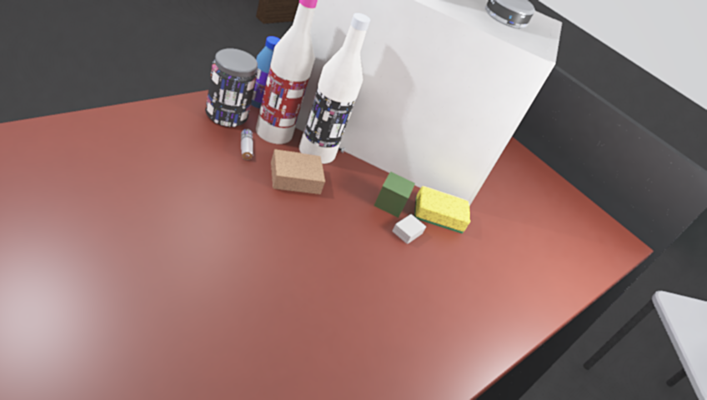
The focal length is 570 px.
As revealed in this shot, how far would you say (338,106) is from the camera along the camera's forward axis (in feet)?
3.489

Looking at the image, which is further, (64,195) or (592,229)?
(592,229)

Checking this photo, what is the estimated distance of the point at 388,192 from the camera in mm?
1077

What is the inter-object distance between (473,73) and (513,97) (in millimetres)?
84

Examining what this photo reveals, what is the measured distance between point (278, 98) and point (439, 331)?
0.519m

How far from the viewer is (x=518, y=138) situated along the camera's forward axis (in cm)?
158.6

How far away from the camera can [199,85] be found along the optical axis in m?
2.835

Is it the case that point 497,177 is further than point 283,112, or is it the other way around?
point 497,177

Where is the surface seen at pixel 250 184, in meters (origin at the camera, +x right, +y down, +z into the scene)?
(-0.188, -0.028, 1.045)

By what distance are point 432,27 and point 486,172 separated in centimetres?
30.5

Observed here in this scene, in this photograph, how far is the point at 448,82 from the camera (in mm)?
1046

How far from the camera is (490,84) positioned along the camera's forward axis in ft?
3.351

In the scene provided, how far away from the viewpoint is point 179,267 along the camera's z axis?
2.834 feet

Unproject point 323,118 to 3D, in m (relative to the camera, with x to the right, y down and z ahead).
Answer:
(-0.058, -0.154, 1.085)

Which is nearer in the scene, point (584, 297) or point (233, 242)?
point (233, 242)

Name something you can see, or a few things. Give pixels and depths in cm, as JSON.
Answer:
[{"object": "sponge", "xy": [442, 210], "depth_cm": 110.3}, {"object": "box", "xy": [297, 172], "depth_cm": 105.7}, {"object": "bottle", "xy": [288, 78], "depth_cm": 105.7}, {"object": "battery", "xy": [247, 144], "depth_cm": 109.3}]

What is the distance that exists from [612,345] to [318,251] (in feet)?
5.256

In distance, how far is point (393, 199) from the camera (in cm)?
108.2
